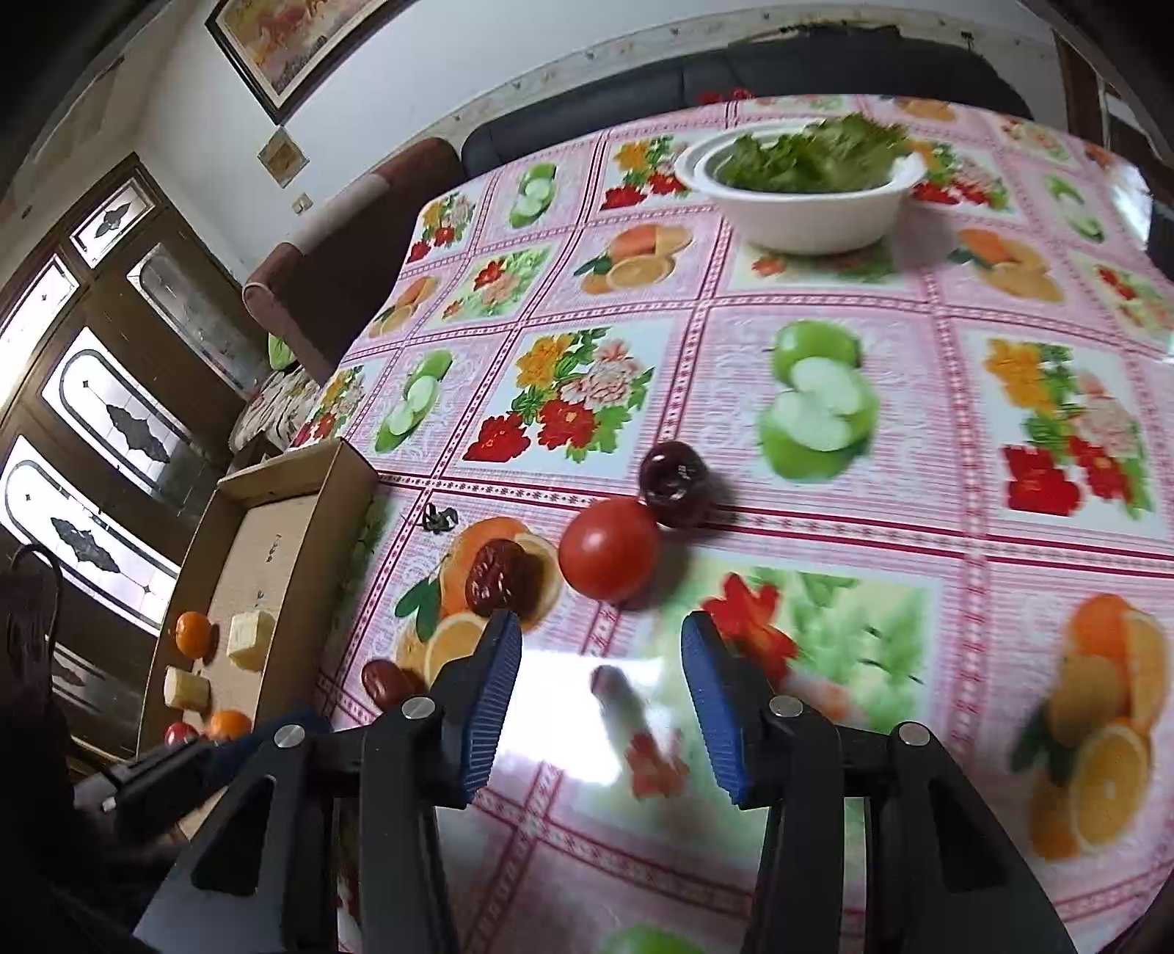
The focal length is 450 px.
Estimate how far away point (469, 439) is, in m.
0.23
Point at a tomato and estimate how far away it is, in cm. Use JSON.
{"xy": [609, 548], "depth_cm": 13.7}
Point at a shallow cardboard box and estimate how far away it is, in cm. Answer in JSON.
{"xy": [279, 528], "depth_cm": 26.8}
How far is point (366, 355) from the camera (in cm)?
35.9
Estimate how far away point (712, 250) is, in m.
0.24
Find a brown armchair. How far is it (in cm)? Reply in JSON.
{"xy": [320, 286], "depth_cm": 101.0}
